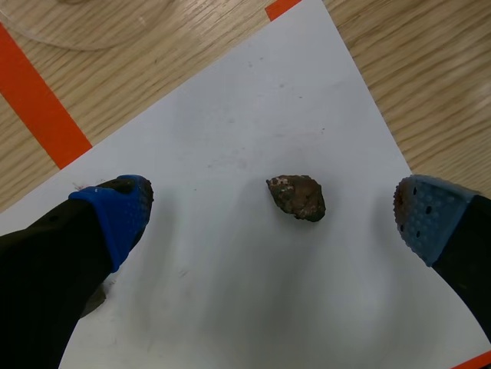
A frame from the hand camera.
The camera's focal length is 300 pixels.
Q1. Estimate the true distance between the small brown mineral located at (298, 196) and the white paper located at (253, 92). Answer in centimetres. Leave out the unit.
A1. 4.9

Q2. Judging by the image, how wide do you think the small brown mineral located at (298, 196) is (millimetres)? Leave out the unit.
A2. 21

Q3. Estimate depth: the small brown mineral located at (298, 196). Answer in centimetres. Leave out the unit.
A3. 12.1

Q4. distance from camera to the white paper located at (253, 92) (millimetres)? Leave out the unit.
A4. 130

